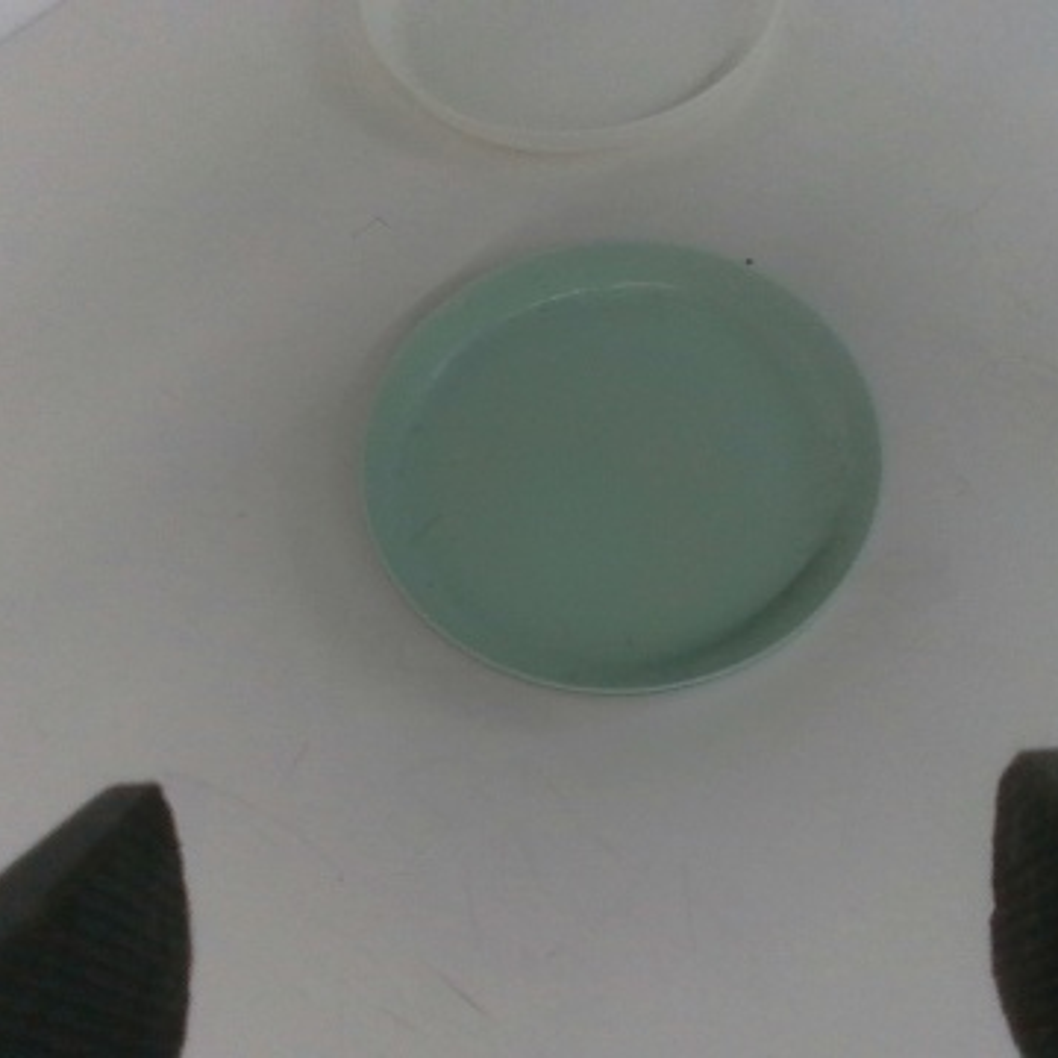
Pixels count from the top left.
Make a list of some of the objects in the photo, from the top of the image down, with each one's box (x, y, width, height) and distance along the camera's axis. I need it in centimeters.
white plastic ring: [361, 0, 418, 153]; 62.6 cm
green plate: [364, 244, 515, 450]; 50.6 cm

